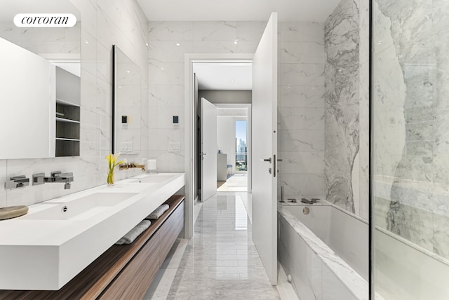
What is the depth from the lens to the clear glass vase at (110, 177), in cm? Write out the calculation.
Edges: (110, 169), (110, 185)
Physical span across the line of sight: about 12.1 cm
Span in the image = 185 - 169 = 16 px
Focal length: about 250 px
Depth = focal length * physical span / span in the image = 250 * 12.1 / 16 = 189.1 cm
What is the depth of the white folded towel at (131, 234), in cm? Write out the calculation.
Edges: (120, 245), (150, 220)
Physical span across the line of sight: about 21.9 cm
Span in the image = sqrt((150 - 120)^2 + (245 - 220)^2) = 39 px
Depth = focal length * physical span / span in the image = 250 * 21.9 / 39 = 140.4 cm
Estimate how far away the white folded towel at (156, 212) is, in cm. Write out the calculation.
Edges: (149, 220), (168, 204)
Physical span across the line of sight: about 18.8 cm
Span in the image = sqrt((168 - 149)^2 + (220 - 204)^2) = 25 px
Depth = focal length * physical span / span in the image = 250 * 18.8 / 25 = 188.0 cm
